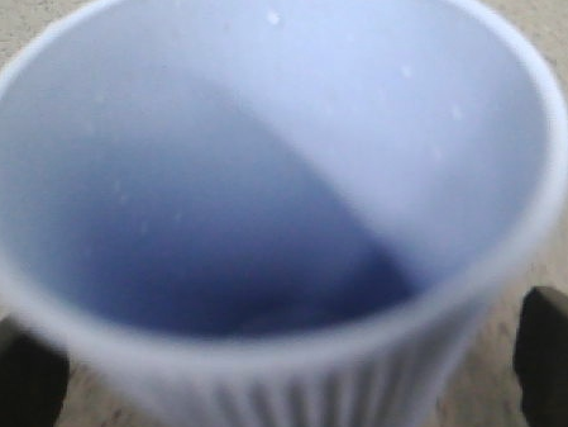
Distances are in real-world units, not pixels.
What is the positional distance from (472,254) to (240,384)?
2.22 inches

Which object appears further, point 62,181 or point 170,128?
point 170,128

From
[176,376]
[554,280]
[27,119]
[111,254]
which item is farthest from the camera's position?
[554,280]

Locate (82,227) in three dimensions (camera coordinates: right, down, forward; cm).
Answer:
(-3.4, 0.2, 10.6)

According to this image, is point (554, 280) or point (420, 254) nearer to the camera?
point (420, 254)

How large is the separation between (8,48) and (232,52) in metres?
0.205

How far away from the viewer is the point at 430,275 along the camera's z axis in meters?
0.132

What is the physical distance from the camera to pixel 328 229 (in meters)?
0.154

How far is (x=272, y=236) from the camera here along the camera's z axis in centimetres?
15.7

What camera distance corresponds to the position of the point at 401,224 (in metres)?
0.136

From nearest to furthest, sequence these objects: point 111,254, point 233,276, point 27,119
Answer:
1. point 27,119
2. point 111,254
3. point 233,276

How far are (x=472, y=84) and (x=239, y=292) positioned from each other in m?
0.091

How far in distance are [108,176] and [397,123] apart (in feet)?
0.185

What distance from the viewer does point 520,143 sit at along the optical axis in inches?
3.48

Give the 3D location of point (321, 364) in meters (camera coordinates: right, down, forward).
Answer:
(0.004, 0.015, 0.063)

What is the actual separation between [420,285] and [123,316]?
6.4 cm

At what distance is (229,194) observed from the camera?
142 millimetres

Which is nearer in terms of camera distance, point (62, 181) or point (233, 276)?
point (62, 181)

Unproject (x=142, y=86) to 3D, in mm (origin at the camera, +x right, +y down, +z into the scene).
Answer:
(-26, -24, 115)

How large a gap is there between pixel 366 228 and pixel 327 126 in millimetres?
29

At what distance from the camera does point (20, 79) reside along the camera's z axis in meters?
0.094

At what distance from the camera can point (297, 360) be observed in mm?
62

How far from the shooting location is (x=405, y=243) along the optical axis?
13.8cm
